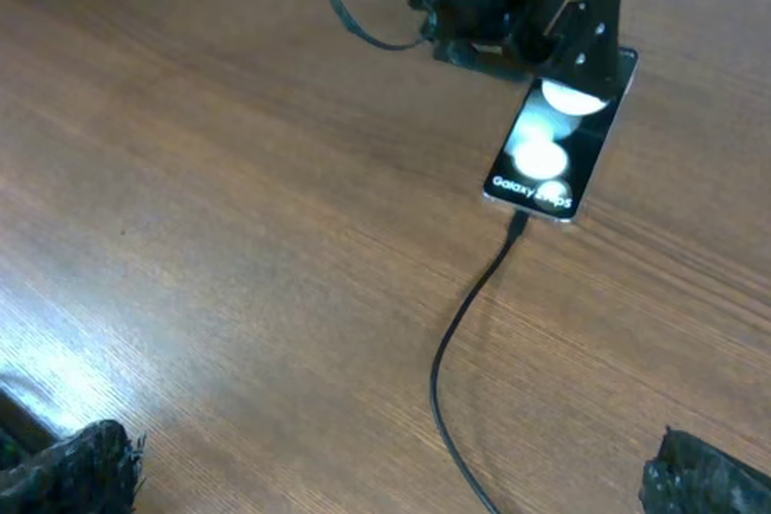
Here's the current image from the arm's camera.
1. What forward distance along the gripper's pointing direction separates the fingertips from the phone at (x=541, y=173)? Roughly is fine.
0.33 m
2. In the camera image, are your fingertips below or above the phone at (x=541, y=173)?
Below
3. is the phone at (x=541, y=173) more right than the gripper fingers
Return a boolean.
True
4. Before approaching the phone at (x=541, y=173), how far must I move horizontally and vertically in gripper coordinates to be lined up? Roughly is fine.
0.11 m to the right, 0.05 m down
